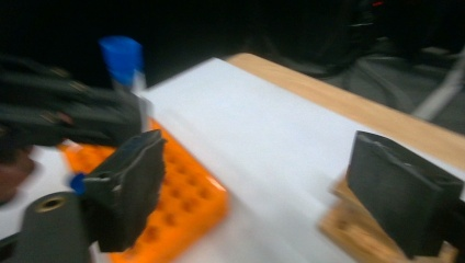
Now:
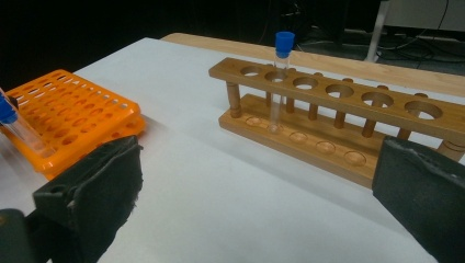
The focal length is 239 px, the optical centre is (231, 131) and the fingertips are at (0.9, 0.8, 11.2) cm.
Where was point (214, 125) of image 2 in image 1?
[310, 226]
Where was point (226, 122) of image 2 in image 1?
[329, 232]
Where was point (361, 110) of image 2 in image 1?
out of view
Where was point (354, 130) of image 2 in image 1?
out of view
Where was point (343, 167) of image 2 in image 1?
out of view
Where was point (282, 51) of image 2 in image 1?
out of view
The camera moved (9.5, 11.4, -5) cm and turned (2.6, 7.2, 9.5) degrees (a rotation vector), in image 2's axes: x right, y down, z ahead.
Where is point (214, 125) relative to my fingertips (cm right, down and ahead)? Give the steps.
In image 1: (310, 226)
Lens distortion: small
Without the rotation = (310, 226) rotated by (-2.6, -7.2, -9.5) degrees = (294, 223)
Shift in y = 223 - 125 = 98 px
Pixels from centre = 223 - 131 = 92 px
Depth = (focal length * move down - pixels from centre * move ahead) / shift = (239 * 11.4 - 92 * (-5)) / 98 = (2724.6 - (-460)) / 98 = 3184.6 / 98 = 32.5 cm
Right of the camera = (x - centre x) * depth / focal length = (214 - 231) * 32.5 / 239 = -2.3 cm
Down from the camera = (y - centre y) * depth / focal length = (125 - 131) * 32.5 / 239 = -0.8 cm
Offset = (right, down, depth) - fingertips = (-2.3, -0.8, 32.5) - (0.9, 0.8, 11.2) = (-3.2, -1.6, 21.3) cm
Would closing now pinch that exact spot? no
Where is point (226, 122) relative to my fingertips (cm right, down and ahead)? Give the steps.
In image 1: (329, 232)
Lens distortion: small
Without the rotation = (329, 232) rotated by (-2.6, -7.2, -9.5) degrees = (313, 225)
Shift in y = 225 - 122 = 103 px
Pixels from centre = 225 - 131 = 94 px
Depth = (focal length * move down - pixels from centre * move ahead) / shift = (239 * 11.4 - 94 * (-5)) / 103 = (2724.6 - (-470)) / 103 = 3194.6 / 103 = 31.0 cm
Right of the camera = (x - centre x) * depth / focal length = (226 - 231) * 31.0 / 239 = -0.6 cm
Down from the camera = (y - centre y) * depth / focal length = (122 - 131) * 31.0 / 239 = -1.2 cm
Offset = (right, down, depth) - fingertips = (-0.6, -1.2, 31.0) - (0.9, 0.8, 11.2) = (-1.5, -2.0, 19.8) cm
Would closing now pinch that exact spot? no
